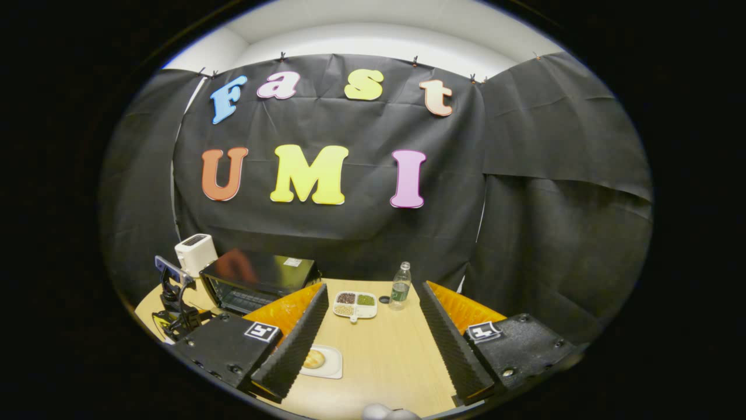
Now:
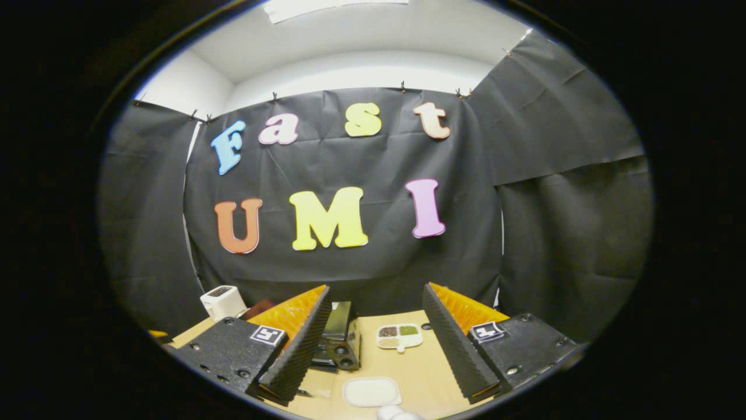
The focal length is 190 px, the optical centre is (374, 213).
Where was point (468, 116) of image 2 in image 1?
[476, 102]
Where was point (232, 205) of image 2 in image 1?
[219, 152]
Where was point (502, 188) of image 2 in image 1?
[491, 178]
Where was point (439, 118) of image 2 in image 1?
[444, 96]
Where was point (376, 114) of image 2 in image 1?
[379, 81]
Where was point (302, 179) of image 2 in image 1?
[290, 133]
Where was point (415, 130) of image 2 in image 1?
[415, 103]
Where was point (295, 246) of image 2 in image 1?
[272, 197]
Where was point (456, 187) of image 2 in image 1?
[444, 165]
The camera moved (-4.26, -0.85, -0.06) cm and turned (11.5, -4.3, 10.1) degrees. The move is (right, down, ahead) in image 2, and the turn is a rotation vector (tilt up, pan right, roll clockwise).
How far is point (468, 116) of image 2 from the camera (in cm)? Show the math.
Same point in image 1: (476, 102)
Lens distortion: too large to triangulate
Depth by eye ~ 105.6 cm
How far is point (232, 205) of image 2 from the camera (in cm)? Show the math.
Same point in image 1: (219, 152)
Lens distortion: too large to triangulate
Depth by eye ~ 77.5 cm
